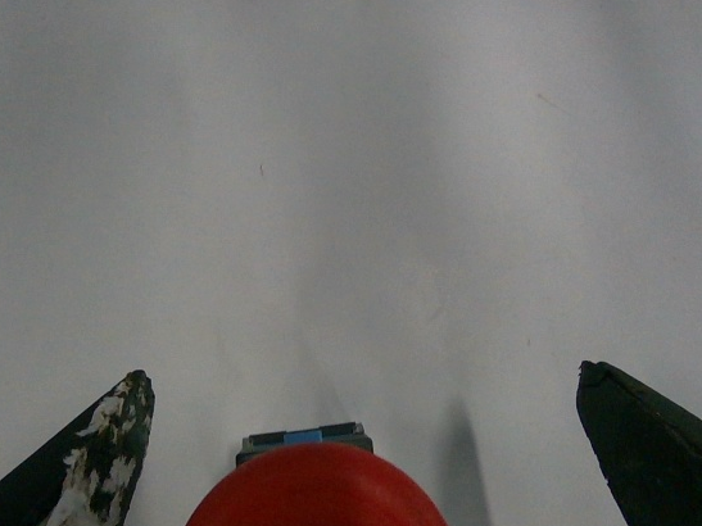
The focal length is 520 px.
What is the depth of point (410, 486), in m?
0.07
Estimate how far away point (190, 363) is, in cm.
13.5
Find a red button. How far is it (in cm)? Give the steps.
Pixel: (317, 508)
Endpoints: (199, 504), (434, 504)
Size in the image = 434 - 199 = 235 px
True size: about 3.1 cm
Depth = focal length * true size / size in the image = 520 * 3.1 / 235 = 6.9 cm
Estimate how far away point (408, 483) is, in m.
0.07
